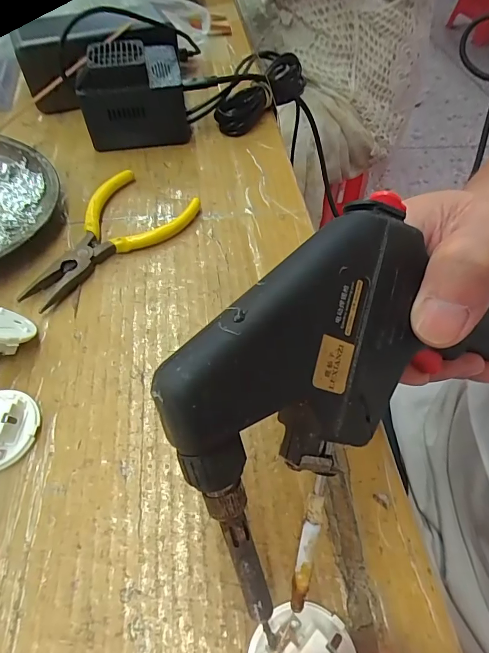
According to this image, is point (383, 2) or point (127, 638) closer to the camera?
point (127, 638)

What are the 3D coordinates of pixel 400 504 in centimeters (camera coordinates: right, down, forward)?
(6.9, 7.9, 17.2)

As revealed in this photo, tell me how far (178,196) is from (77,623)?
0.807 ft

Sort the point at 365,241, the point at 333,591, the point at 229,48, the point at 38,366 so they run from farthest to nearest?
the point at 229,48
the point at 38,366
the point at 333,591
the point at 365,241

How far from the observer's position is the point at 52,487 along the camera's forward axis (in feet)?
0.56

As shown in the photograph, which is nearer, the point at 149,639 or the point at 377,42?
the point at 149,639

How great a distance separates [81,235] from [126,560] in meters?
0.19

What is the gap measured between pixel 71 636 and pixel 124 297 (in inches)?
6.14

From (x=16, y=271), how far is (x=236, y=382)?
0.19 meters

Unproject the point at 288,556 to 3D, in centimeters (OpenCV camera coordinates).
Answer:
(1.8, 9.3, 15.9)

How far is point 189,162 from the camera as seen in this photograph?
305 mm

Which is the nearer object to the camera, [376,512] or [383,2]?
[376,512]

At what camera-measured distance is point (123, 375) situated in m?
0.20

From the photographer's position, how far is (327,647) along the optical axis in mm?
131

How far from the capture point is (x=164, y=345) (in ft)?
0.70

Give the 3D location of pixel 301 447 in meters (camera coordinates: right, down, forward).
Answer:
(0.019, 0.040, 0.130)

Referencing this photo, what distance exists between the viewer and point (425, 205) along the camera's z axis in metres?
0.17

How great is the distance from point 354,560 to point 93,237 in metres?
0.22

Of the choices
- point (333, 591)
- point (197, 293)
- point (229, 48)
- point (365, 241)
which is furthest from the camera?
point (229, 48)

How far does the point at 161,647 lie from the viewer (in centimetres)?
14.2

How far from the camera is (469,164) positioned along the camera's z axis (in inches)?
68.06

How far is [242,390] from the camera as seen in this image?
0.11 metres
